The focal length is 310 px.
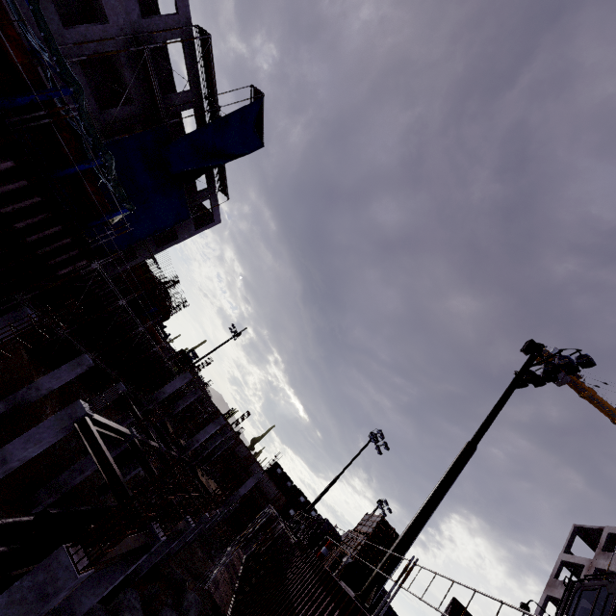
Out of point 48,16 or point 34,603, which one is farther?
point 48,16

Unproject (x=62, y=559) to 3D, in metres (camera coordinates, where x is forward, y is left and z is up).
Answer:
(5.20, 4.15, -4.25)

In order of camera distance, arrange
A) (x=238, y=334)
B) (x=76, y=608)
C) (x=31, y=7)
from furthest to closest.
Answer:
(x=238, y=334), (x=76, y=608), (x=31, y=7)

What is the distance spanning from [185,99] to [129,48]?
4.25 meters

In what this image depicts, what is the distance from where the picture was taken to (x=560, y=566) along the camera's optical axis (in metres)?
33.1

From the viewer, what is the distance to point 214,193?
28.9 meters

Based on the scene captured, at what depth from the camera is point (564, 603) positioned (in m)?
7.22

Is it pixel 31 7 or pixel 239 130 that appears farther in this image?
pixel 239 130

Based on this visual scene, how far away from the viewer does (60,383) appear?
16281mm

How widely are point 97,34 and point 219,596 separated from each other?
2854cm

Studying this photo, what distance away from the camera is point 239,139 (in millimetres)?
24156

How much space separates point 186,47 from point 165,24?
64.5 inches

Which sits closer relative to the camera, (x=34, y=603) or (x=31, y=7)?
(x=34, y=603)

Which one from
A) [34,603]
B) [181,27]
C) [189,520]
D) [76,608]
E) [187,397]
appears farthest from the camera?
[187,397]

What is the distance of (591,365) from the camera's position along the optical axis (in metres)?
11.2

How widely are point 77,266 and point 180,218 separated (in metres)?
17.4

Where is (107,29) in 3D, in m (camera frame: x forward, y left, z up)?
(16.25, 10.59, 14.70)

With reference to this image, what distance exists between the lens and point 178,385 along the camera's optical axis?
26438 mm

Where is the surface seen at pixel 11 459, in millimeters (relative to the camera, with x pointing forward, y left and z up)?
(9906, 9550, -4876)

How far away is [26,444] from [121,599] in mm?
6966

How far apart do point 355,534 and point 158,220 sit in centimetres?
2446

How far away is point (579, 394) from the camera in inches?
1999

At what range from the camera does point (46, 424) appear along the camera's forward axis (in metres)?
10.5
